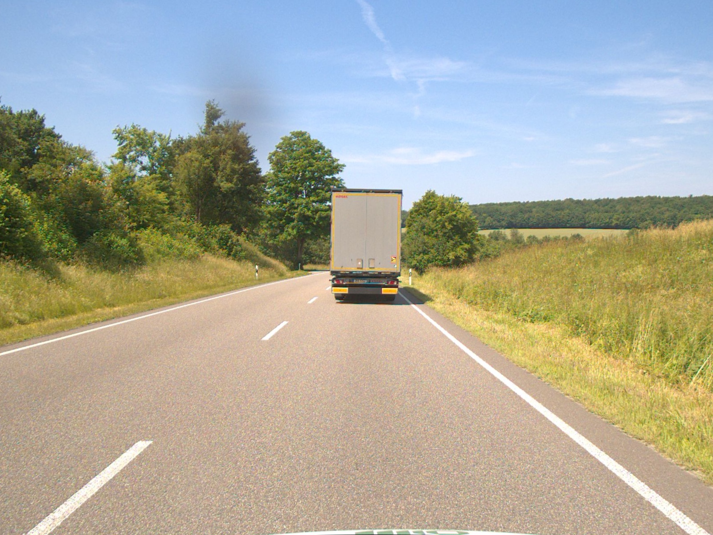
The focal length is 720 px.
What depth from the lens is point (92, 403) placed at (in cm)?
766

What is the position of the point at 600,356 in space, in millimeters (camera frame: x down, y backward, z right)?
(1461, -12239, 4181)

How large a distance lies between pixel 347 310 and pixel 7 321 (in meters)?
9.59

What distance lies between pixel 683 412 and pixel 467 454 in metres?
2.50

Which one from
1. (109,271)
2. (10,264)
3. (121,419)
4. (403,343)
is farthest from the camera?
(109,271)

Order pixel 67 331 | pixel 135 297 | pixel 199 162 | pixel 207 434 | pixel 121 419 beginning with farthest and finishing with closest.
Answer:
pixel 199 162 → pixel 135 297 → pixel 67 331 → pixel 121 419 → pixel 207 434

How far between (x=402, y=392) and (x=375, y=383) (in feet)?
2.40

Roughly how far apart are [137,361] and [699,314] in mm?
8278

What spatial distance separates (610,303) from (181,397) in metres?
9.09

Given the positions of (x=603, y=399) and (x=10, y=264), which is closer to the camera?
(x=603, y=399)

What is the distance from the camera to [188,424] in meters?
6.76

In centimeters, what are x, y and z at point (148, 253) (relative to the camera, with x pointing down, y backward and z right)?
(-76, -4056, -1164)

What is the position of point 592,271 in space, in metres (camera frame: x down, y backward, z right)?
(0.14, -26.10, 8.63)

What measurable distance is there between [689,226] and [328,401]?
20874 millimetres

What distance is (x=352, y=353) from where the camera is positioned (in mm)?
11971

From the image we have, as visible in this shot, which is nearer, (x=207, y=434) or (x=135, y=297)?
(x=207, y=434)

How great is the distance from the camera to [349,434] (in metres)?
6.42

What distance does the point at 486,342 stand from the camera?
45.0ft

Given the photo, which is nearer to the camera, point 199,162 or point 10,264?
point 10,264

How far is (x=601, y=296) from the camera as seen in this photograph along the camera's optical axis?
14.4m

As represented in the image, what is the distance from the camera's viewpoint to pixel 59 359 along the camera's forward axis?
11.0 m

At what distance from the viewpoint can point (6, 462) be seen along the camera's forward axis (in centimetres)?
549

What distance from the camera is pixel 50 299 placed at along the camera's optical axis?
19091 mm
